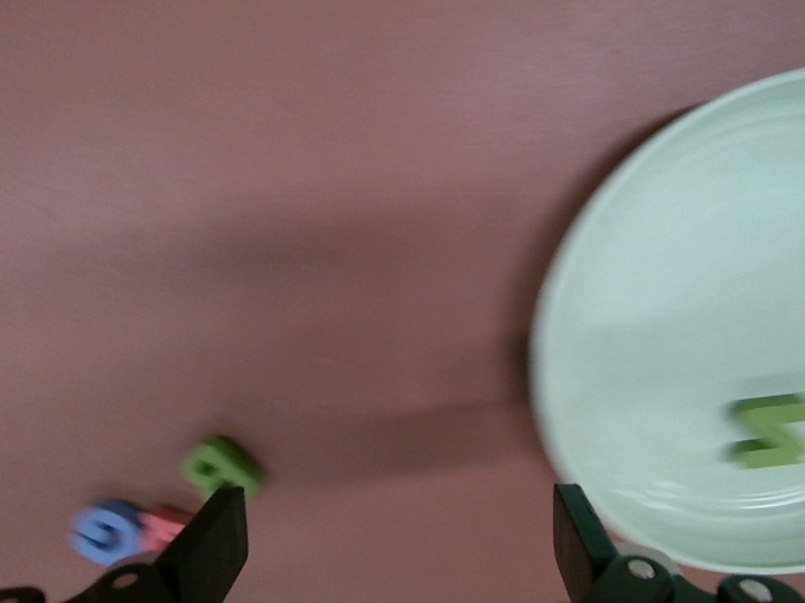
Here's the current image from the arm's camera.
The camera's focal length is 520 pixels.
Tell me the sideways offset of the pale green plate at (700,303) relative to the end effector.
right 12.0 centimetres
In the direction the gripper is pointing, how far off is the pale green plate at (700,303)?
5.3 centimetres
